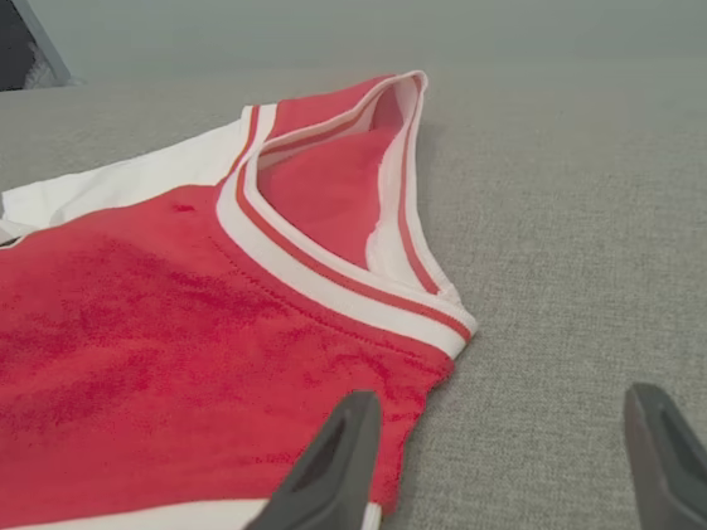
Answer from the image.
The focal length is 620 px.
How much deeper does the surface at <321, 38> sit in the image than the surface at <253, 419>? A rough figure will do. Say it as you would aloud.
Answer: Five hundred forty-five millimetres.
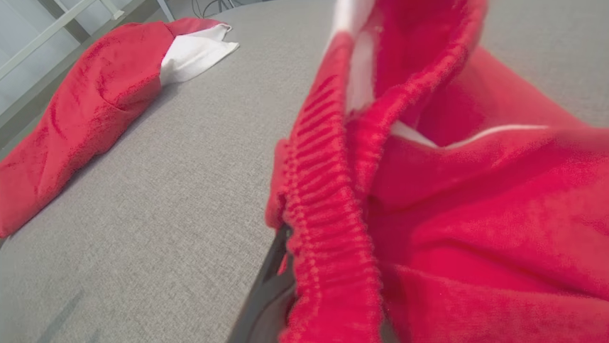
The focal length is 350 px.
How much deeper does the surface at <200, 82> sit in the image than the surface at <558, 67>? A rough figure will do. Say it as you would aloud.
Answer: One hundred sixty-four millimetres.
